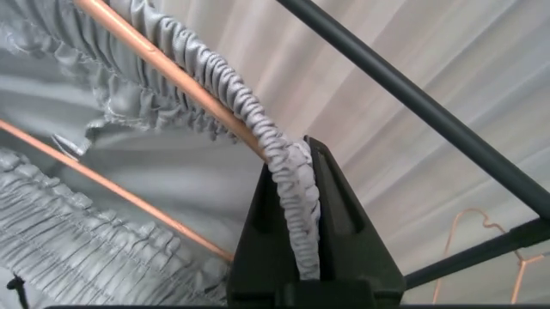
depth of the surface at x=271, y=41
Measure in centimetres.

103.2 centimetres.

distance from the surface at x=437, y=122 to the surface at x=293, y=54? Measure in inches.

30.5 inches.

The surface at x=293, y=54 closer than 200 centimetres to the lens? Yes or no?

Yes.

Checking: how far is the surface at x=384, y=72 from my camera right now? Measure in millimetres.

313 millimetres.

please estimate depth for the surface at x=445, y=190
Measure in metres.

0.967 metres.

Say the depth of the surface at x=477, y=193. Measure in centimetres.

91.4 centimetres.

